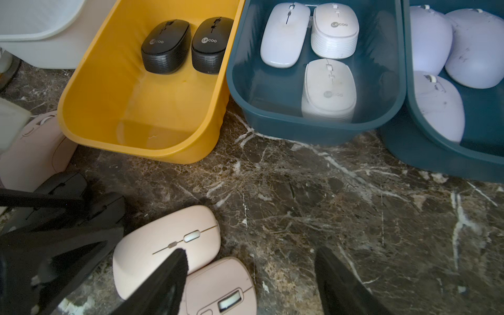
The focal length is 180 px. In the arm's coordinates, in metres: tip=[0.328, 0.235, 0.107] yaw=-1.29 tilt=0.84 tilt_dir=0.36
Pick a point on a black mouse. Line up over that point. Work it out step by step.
Black mouse: pixel (212, 33)
Spot straight below the gripper: (260, 244)
Gap right in the picture: about -0.058 m
Gap up in the picture: about 0.244 m
Picture right, in the arm's axes = (cos(yaw), sin(yaw)) = (cos(-1.29), sin(-1.29)) = (0.277, -0.961)
Picture up, in the arm's axes = (-sin(yaw), cos(yaw)) = (0.961, 0.277)
Move = gap right * picture right + gap up * picture up = -0.058 * (0.277, -0.961) + 0.244 * (0.961, 0.277) = (0.218, 0.123) m
Goal = tip + move = (0.328, 0.235) + (0.218, 0.123) = (0.546, 0.358) m
Length of the move = sqrt(0.218^2 + 0.123^2) = 0.250 m
Already lined up (within 0.02 m)? 0.250 >= 0.02, so no
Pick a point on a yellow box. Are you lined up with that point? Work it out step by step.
Yellow box: pixel (130, 110)
Spot straight below the gripper: (260, 244)
Gap right in the picture: about -0.177 m
Gap up in the picture: about 0.156 m
Picture right, in the arm's axes = (cos(yaw), sin(yaw)) = (cos(-1.29), sin(-1.29)) = (0.277, -0.961)
Picture up, in the arm's axes = (-sin(yaw), cos(yaw)) = (0.961, 0.277)
Move = gap right * picture right + gap up * picture up = -0.177 * (0.277, -0.961) + 0.156 * (0.961, 0.277) = (0.101, 0.213) m
Goal = tip + move = (0.328, 0.235) + (0.101, 0.213) = (0.429, 0.448) m
Length of the move = sqrt(0.101^2 + 0.213^2) = 0.236 m
Lined up (within 0.02 m)? 0.236 >= 0.02, so no
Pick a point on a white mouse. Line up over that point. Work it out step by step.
White mouse: pixel (286, 29)
Spot straight below the gripper: (260, 244)
Gap right in the picture: about 0.040 m
Gap up in the picture: about 0.249 m
Picture right, in the arm's axes = (cos(yaw), sin(yaw)) = (cos(-1.29), sin(-1.29)) = (0.277, -0.961)
Picture up, in the arm's axes = (-sin(yaw), cos(yaw)) = (0.961, 0.277)
Move = gap right * picture right + gap up * picture up = 0.040 * (0.277, -0.961) + 0.249 * (0.961, 0.277) = (0.250, 0.031) m
Goal = tip + move = (0.328, 0.235) + (0.250, 0.031) = (0.578, 0.266) m
Length of the move = sqrt(0.250^2 + 0.031^2) = 0.252 m
Already lined up (within 0.02 m)? 0.252 >= 0.02, so no
